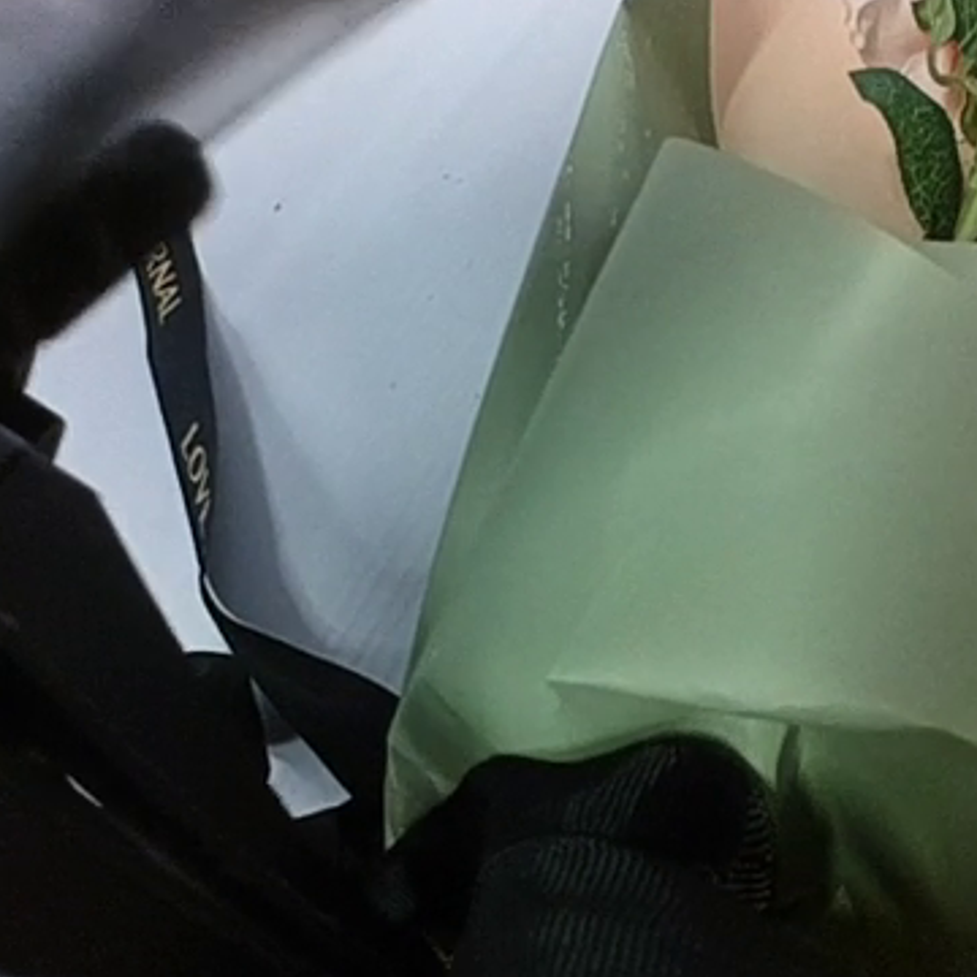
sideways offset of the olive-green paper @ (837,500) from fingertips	right: 17 mm
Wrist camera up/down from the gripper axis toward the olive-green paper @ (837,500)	up
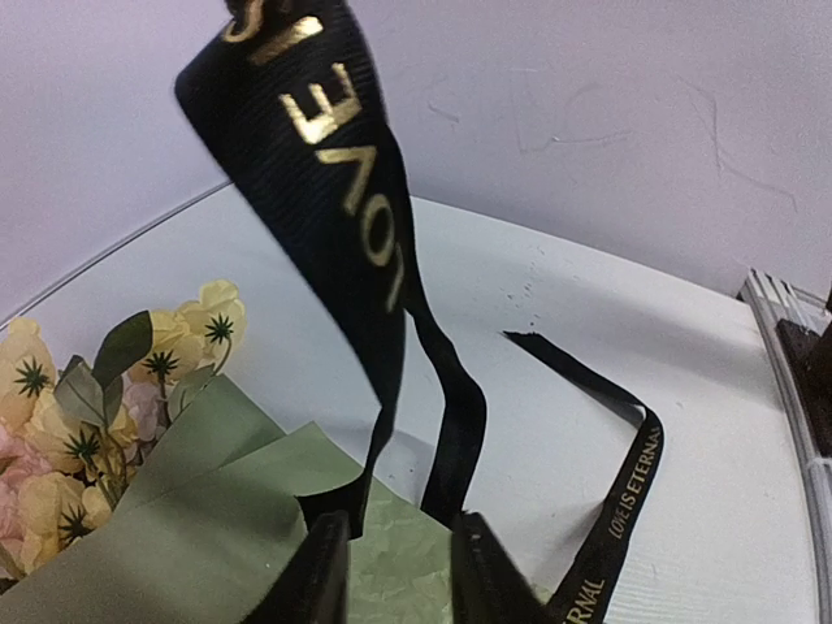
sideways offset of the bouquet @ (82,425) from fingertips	left: 162 mm
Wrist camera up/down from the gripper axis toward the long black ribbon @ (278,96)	up
